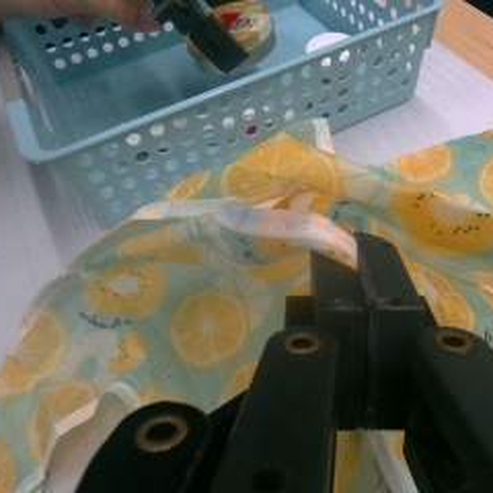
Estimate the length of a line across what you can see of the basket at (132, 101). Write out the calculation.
Actual size ≈ 28.5 cm
Opposite edges: (12, 127), (412, 96)
Size in pixels = √((412 - 12)² + (127 - 96)²) = 401 px
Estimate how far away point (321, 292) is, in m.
0.088
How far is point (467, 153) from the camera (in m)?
0.318
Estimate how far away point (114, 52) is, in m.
0.411
